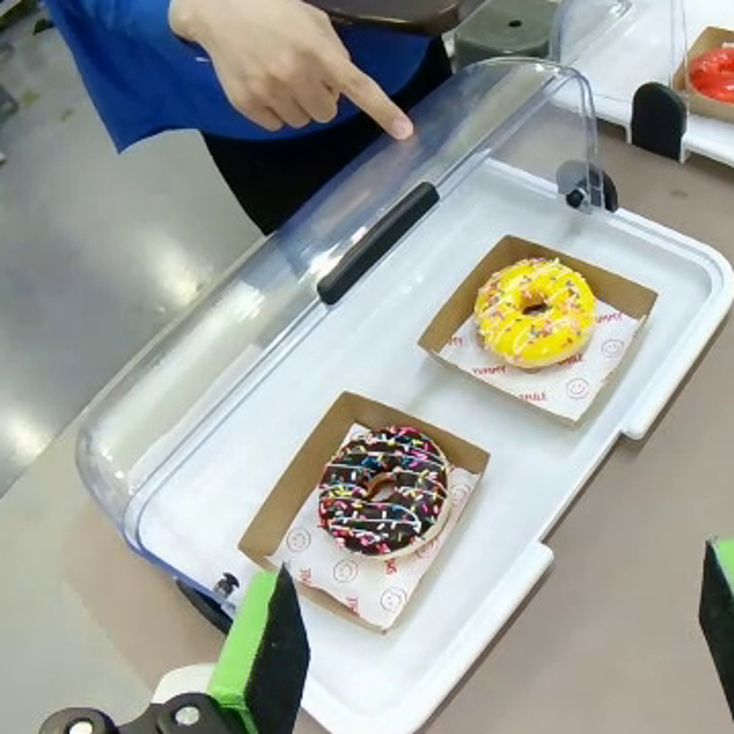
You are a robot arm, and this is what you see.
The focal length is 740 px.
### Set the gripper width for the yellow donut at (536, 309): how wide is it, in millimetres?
91 mm

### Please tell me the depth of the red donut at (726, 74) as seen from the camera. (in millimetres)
685 mm

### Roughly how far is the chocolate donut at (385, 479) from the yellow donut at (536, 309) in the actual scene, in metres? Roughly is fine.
0.18 m

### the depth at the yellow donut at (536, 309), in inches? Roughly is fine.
23 in

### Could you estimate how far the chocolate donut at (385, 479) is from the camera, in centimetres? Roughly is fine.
50 cm

